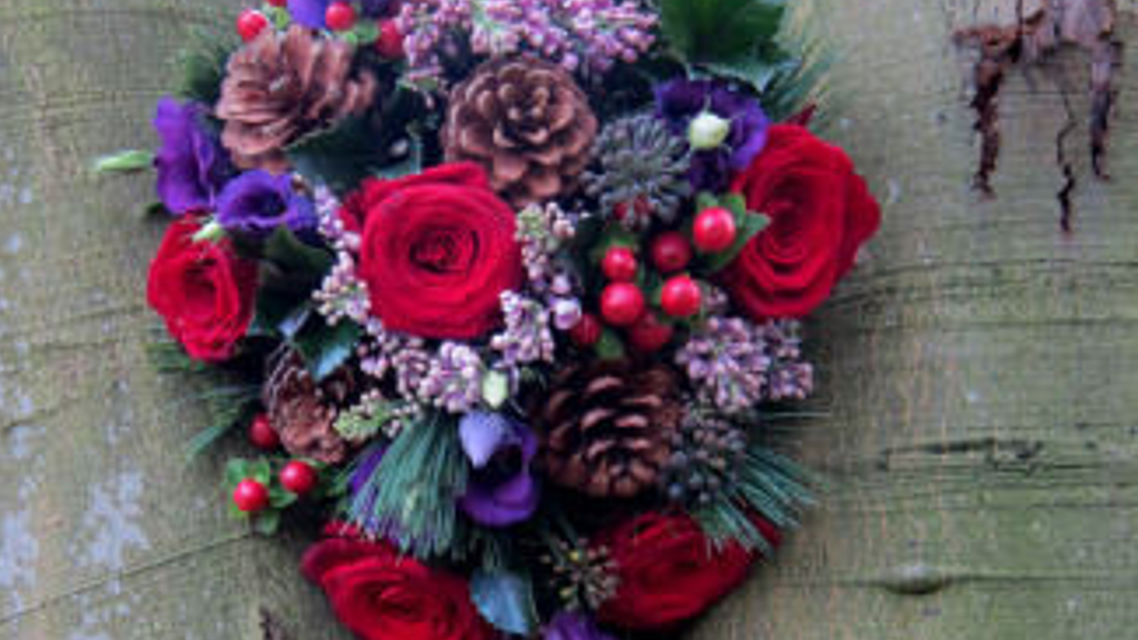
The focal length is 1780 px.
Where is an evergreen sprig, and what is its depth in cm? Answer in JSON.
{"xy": [418, 487], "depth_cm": 56.6}
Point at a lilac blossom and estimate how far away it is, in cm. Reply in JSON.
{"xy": [512, 22], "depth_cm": 58.7}
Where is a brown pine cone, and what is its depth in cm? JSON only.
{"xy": [288, 96], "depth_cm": 60.4}
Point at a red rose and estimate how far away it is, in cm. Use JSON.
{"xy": [800, 225], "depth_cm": 58.1}
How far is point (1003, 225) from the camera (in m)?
0.595
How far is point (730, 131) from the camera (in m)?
0.584
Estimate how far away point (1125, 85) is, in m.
0.598
